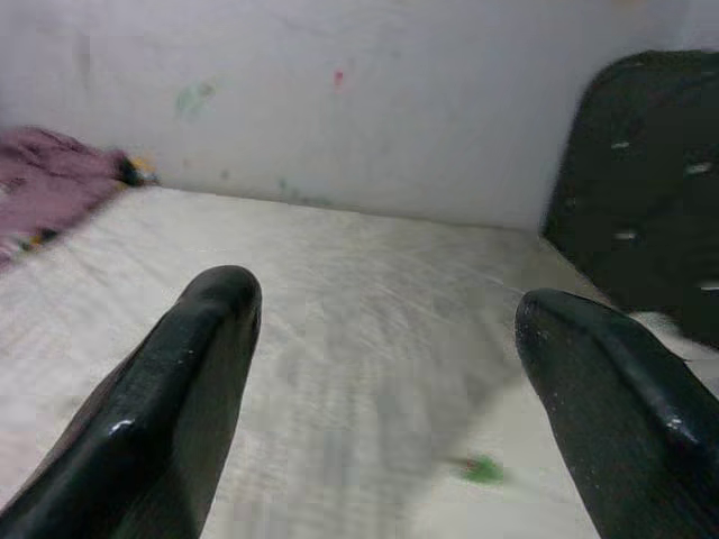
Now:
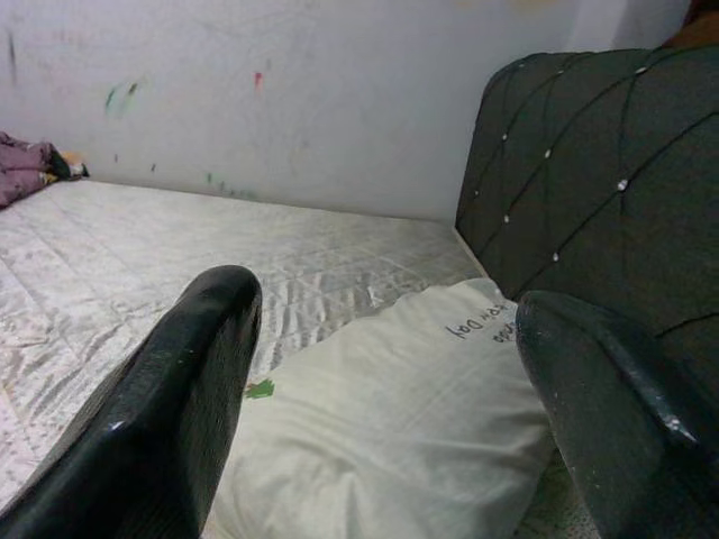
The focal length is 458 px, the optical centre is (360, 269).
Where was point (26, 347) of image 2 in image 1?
hidden
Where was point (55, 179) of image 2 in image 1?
[126, 186]
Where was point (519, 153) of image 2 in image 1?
[646, 162]
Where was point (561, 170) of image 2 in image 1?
out of view
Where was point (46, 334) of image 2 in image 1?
hidden
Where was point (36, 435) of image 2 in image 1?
hidden
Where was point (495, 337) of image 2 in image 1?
out of view
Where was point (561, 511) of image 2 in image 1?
out of view
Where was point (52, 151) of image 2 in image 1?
[122, 157]
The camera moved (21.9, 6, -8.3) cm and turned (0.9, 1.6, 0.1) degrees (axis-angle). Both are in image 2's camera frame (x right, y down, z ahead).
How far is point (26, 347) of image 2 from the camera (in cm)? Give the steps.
Match in image 1: hidden, so can't triangulate
Estimated depth: about 72.9 cm
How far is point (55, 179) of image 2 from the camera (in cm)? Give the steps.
Match in image 1: (126, 186)
Lens distortion: small
With the camera's turn undone = (126, 186) rotated by (-0.9, -1.6, -0.1) degrees = (110, 193)
Disparity in x = 110 - 55 = 55 px
Pixels from centre = 110 - 360 = -250 px
Depth = (focal length * move right - pixels from centre * move ahead) / disparity = (458 * 21.9 - (-250) * (-8.3)) / 55 = (10030.2 - 2075) / 55 = 7955.2 / 55 = 144.6 cm
